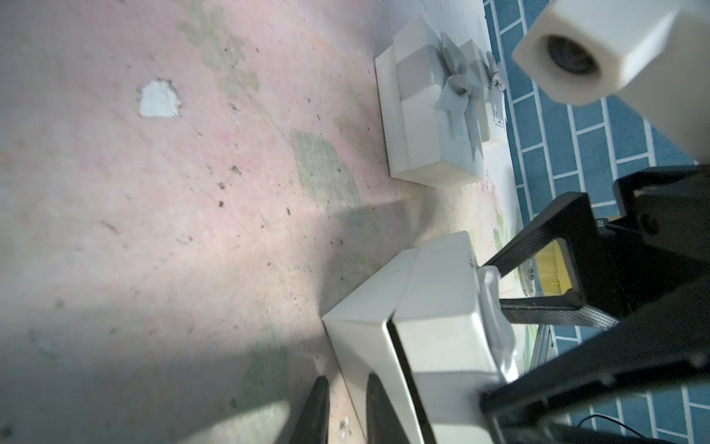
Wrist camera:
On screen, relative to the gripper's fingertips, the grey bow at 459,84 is higher.
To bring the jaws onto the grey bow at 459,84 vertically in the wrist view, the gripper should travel 9.7 cm up.
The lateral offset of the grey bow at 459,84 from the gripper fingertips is 6.3 cm right.
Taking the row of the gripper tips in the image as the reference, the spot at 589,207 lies above it.
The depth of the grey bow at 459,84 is 13.9 cm.
